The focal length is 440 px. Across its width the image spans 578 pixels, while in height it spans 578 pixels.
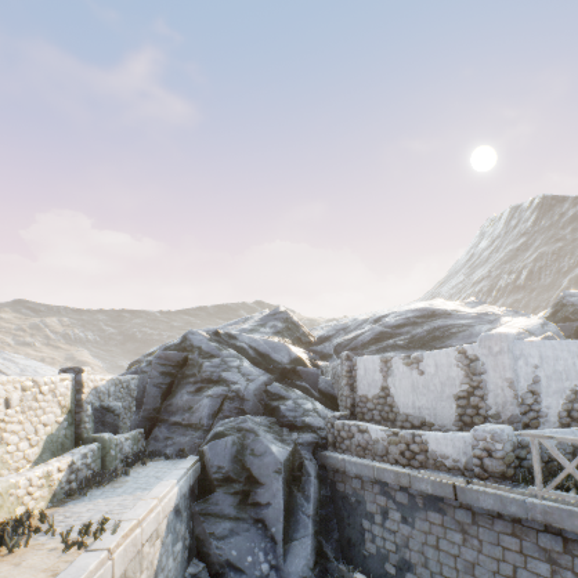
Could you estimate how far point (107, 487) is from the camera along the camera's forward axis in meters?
11.6

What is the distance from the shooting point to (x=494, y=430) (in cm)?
863

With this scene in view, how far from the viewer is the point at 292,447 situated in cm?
1408

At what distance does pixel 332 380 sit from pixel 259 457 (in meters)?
5.14

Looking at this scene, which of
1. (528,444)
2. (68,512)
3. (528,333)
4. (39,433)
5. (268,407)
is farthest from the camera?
(528,333)

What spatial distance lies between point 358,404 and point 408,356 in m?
2.99

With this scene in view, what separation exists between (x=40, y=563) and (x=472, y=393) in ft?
29.8

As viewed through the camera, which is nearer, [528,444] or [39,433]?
[528,444]

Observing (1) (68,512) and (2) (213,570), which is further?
(2) (213,570)

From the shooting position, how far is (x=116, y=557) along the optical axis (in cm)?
683

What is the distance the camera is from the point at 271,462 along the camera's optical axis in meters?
13.3

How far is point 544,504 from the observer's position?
724cm

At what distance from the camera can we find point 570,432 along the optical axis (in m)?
9.28

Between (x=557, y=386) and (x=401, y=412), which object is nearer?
(x=557, y=386)

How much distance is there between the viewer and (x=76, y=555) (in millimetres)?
6970

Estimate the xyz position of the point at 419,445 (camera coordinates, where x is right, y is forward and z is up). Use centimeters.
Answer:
(330, 1059, -400)

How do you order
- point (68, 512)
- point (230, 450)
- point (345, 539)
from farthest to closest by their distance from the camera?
point (230, 450), point (345, 539), point (68, 512)

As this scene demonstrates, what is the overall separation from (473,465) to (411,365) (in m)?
3.78

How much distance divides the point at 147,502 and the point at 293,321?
17.8 meters

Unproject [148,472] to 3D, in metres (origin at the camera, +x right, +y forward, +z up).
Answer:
(-4.06, 13.18, -5.49)

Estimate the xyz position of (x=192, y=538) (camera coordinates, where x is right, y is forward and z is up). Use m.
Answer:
(-2.72, 12.71, -7.31)

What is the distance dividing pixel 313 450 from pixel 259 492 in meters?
2.21

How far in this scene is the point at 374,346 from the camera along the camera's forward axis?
24124mm
